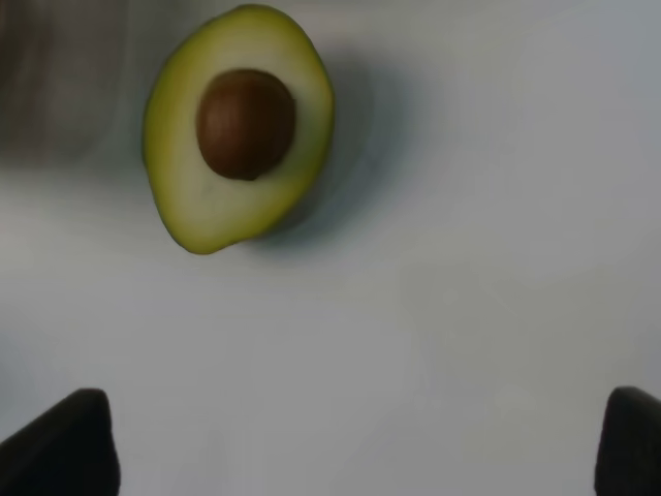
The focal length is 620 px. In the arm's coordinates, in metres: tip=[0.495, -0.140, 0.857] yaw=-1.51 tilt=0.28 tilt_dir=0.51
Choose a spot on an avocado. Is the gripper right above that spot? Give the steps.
Avocado: pixel (238, 129)
Spot straight below the gripper: (380, 281)
Error right in the image ≈ -0.045 m
Error up in the image ≈ 0.059 m
Image right, in the arm's axes = (cos(yaw), sin(yaw)) = (cos(-1.51), sin(-1.51)) = (0.061, -0.998)
Image up, in the arm's axes = (-sin(yaw), cos(yaw)) = (0.998, 0.061)
Move = error right × image right + error up × image up = -0.045 × (0.061, -0.998) + 0.059 × (0.998, 0.061) = (0.056, 0.049) m
Goal = tip + move = (0.495, -0.140) + (0.056, 0.049) = (0.551, -0.091) m
Length of the move = √(0.056² + 0.049²) = 0.074 m
Lined up (within 0.02 m)? 0.074 ≥ 0.02, so no
